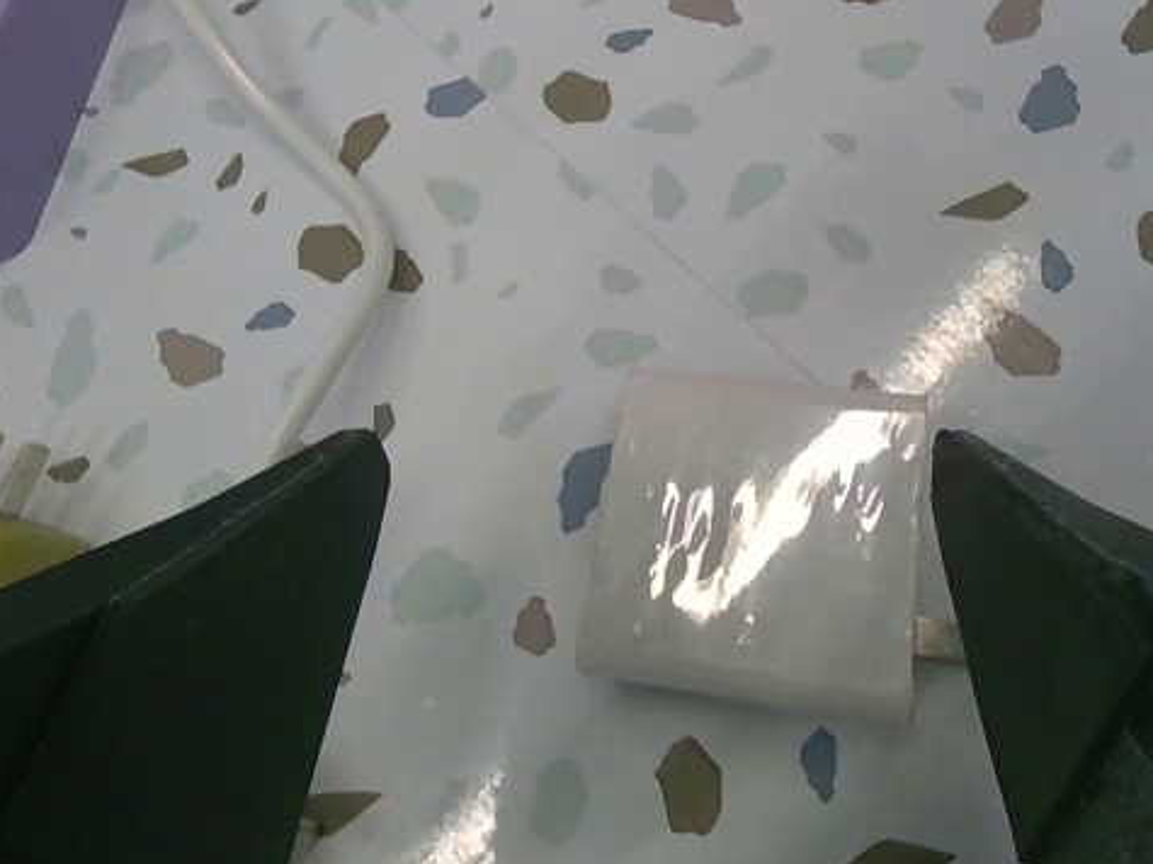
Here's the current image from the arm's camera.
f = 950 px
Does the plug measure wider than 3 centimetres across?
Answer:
Yes
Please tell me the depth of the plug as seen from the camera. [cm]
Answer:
About 15.9 centimetres
